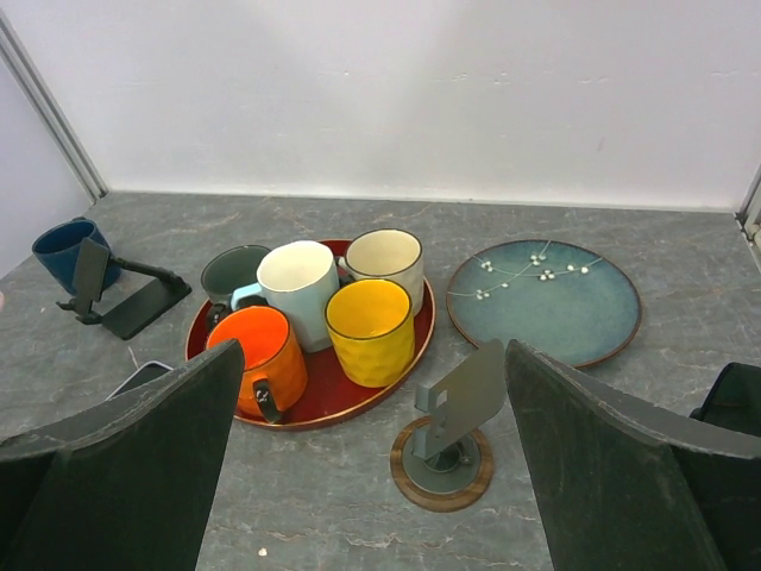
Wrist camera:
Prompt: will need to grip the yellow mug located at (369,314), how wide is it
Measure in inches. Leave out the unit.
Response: 3.2

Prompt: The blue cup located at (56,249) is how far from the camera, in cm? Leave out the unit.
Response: 69.4

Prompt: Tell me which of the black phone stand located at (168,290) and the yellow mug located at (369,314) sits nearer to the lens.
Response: yellow mug

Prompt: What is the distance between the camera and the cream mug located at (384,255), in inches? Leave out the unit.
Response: 21.5

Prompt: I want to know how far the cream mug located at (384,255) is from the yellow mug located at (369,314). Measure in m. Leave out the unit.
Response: 0.076

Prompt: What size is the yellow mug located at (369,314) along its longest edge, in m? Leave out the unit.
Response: 0.113

